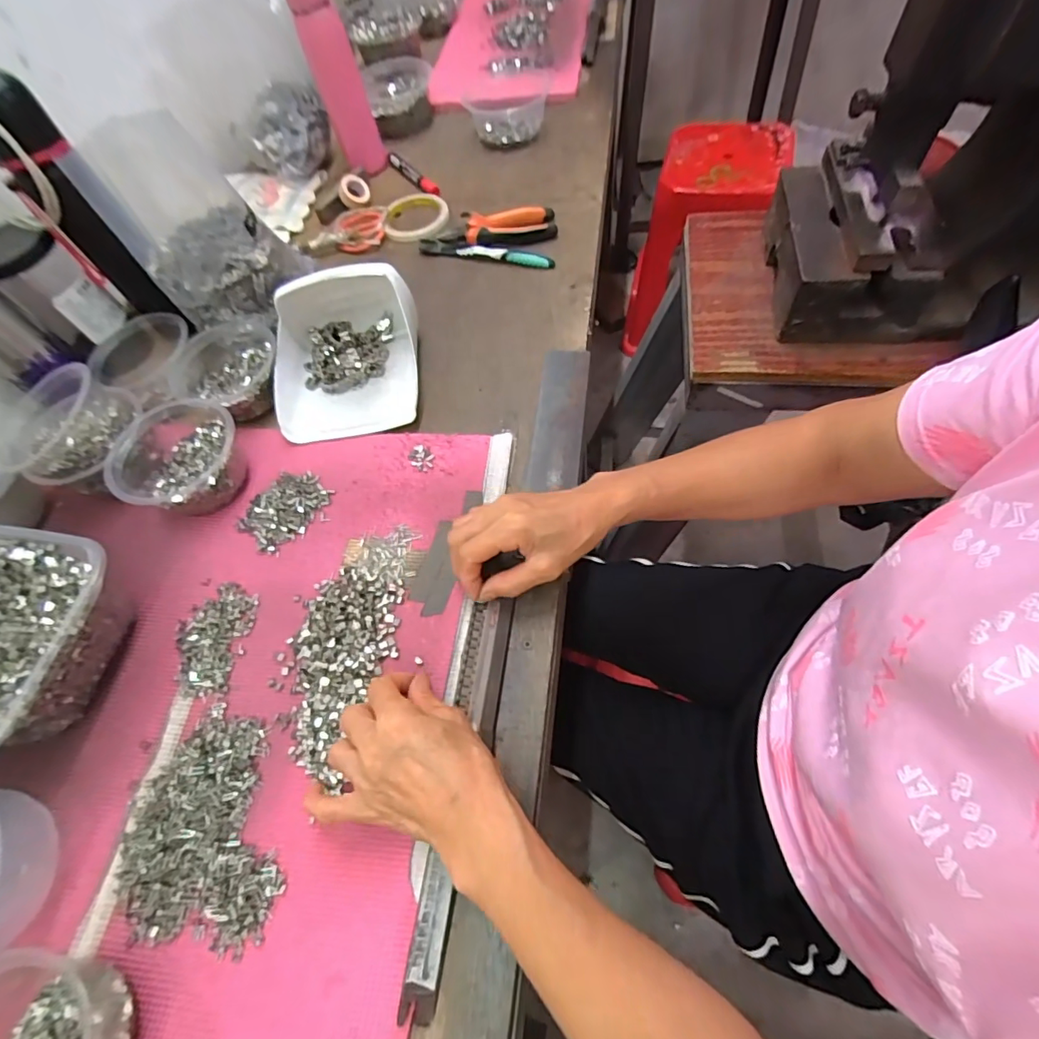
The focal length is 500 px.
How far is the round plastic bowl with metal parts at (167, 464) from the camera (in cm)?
48.2
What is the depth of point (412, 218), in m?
0.699
